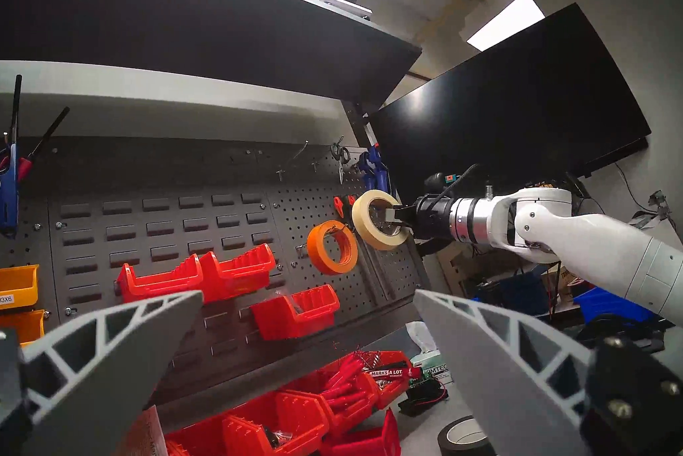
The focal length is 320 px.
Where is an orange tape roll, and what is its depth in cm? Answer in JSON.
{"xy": [335, 228], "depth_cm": 72.4}
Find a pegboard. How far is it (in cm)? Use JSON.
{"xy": [145, 203], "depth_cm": 62.8}
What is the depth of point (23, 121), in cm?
63.5
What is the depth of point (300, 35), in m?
0.77
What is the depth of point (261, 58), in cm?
80.5
